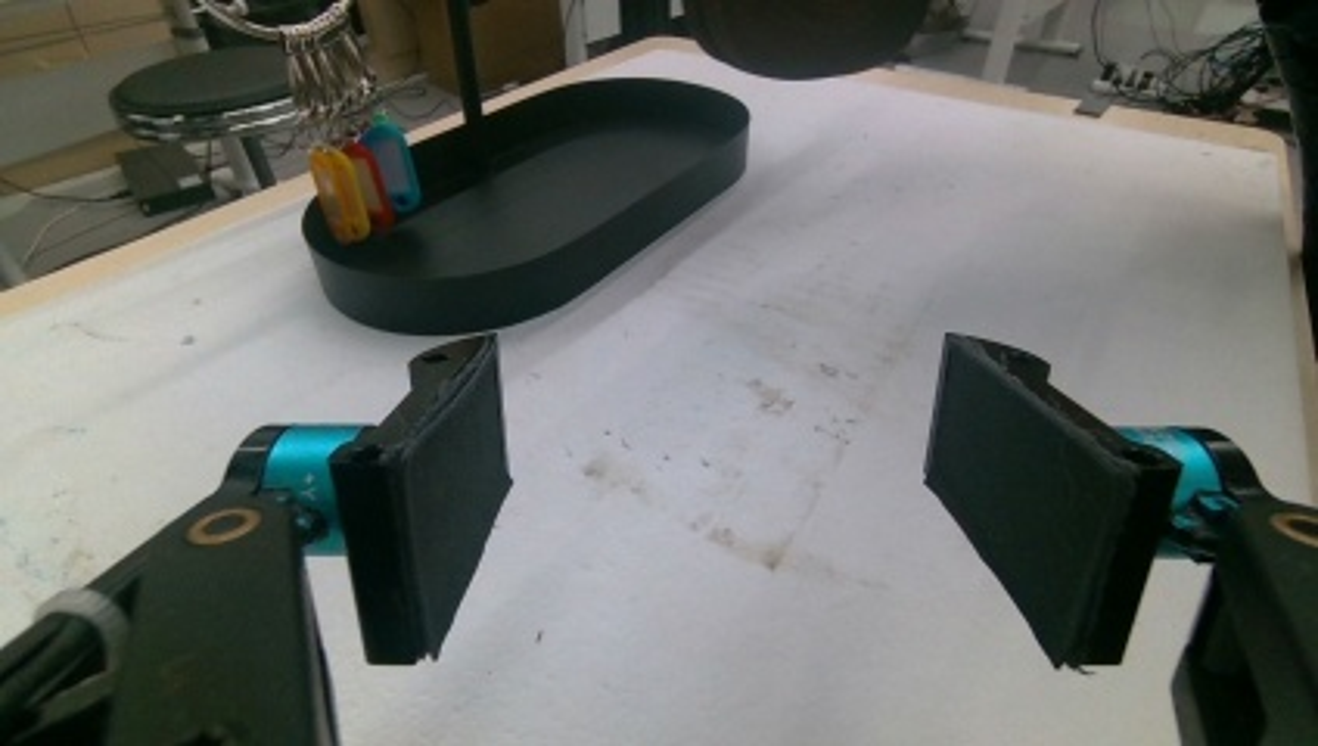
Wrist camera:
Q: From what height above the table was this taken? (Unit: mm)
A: Approximately 180 mm.
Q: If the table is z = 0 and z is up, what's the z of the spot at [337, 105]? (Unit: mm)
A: Approximately 77 mm.
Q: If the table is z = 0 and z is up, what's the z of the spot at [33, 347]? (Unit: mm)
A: Approximately 0 mm.
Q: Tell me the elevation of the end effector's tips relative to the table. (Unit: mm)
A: Approximately 101 mm.
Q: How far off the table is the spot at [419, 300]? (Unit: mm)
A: Approximately 20 mm.
